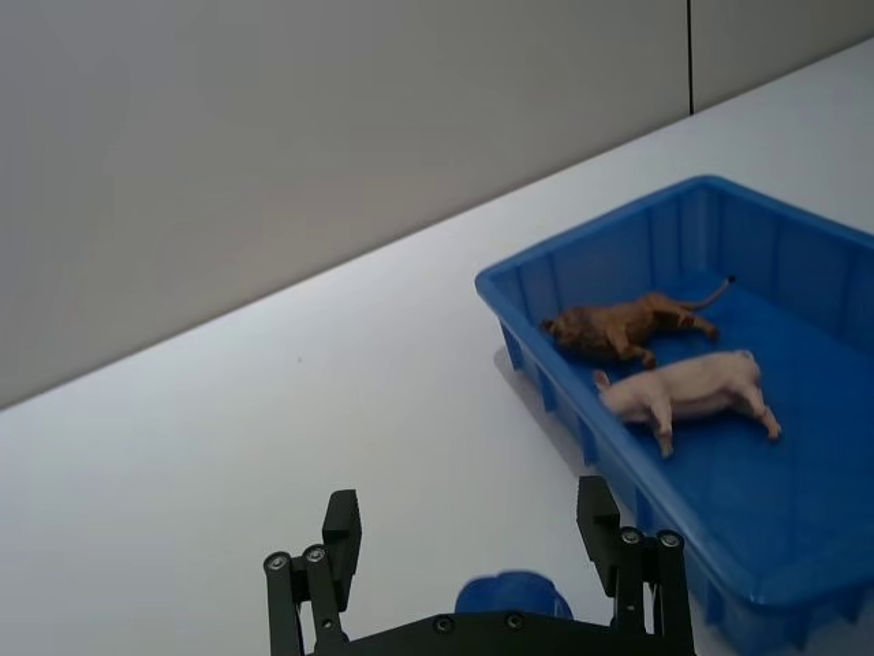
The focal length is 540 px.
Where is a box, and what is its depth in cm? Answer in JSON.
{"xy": [601, 246], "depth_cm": 34.1}
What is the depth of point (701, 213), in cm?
35.4
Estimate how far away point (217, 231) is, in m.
0.49
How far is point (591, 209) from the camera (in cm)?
48.9
